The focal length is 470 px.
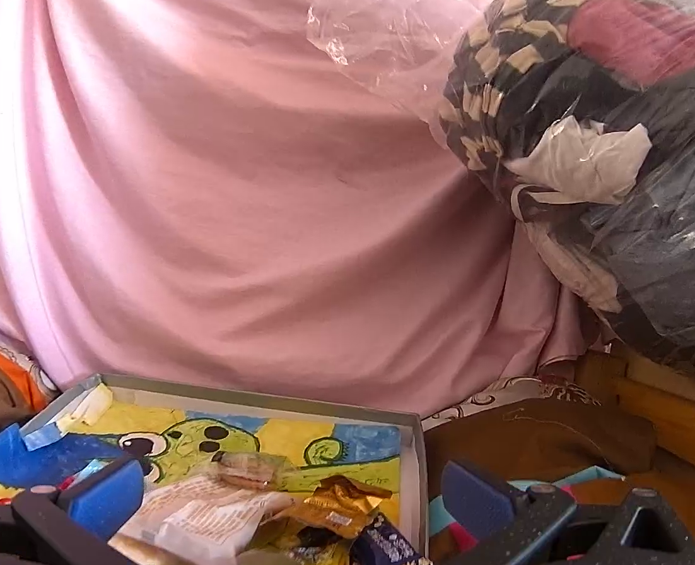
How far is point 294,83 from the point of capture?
1.745ft

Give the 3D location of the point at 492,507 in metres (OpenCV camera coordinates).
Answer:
(0.034, 0.049, 0.093)

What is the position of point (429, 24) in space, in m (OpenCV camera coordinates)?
(0.085, -0.252, 0.403)

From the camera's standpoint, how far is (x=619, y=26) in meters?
0.267

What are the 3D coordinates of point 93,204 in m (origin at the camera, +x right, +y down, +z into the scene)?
(-0.295, -0.100, 0.492)

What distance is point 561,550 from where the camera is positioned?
7.3 cm

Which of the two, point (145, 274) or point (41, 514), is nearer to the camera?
point (41, 514)

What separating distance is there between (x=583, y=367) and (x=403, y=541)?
1.178ft

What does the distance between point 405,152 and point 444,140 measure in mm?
115

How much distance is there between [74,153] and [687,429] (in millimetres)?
751

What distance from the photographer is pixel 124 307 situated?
18.44 inches

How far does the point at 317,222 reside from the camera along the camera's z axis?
521 mm

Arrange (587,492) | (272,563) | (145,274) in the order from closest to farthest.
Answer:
1. (272,563)
2. (587,492)
3. (145,274)

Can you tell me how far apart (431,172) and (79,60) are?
470 millimetres

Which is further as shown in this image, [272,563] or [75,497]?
[272,563]

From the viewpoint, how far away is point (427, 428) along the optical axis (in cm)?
44.7

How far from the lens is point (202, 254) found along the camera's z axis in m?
0.495

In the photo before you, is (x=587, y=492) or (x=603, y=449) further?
(x=603, y=449)

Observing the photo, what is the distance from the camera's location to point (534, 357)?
492 mm

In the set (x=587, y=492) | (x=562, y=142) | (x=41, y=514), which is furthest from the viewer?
(x=562, y=142)

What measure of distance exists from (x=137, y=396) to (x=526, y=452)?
1.283ft

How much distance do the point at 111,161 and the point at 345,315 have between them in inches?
13.00

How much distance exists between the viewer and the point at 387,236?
0.506 meters
